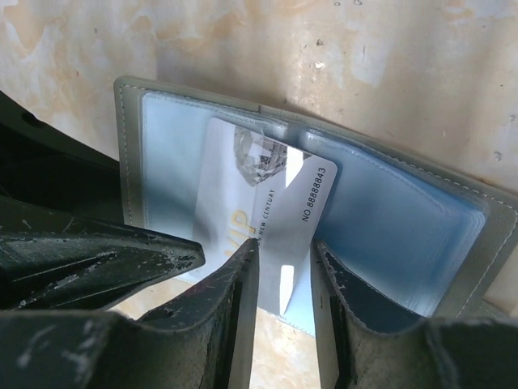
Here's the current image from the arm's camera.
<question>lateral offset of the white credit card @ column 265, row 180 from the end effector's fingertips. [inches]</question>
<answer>Measured sideways from the fingers, the position of the white credit card is 0.3in to the left.</answer>
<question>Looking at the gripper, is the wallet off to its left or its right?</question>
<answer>To center on the wallet, the arm must translate right.</answer>
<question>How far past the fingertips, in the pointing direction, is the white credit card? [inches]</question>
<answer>The gripper's remaining advance to be level with the white credit card is 0.6in.</answer>
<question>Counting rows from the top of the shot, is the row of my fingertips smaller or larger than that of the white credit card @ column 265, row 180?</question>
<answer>The row number is larger for the fingertips.</answer>
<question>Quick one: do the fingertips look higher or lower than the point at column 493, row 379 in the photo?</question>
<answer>In the photo, the fingertips appear higher than the point at column 493, row 379.</answer>
